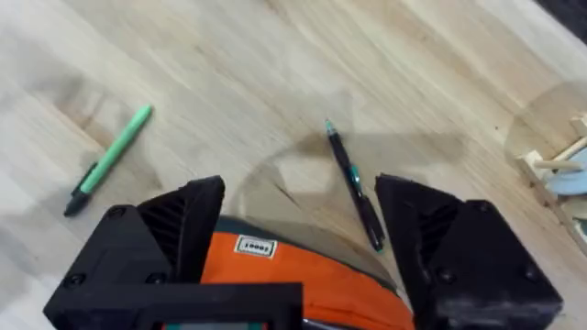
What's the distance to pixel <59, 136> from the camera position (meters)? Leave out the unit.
0.361
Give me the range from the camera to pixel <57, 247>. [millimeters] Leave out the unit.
364
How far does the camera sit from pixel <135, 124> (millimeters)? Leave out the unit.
350
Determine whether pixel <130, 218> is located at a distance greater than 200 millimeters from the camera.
no
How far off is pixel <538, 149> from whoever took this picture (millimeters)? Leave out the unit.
344
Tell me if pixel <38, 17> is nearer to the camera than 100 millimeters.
no
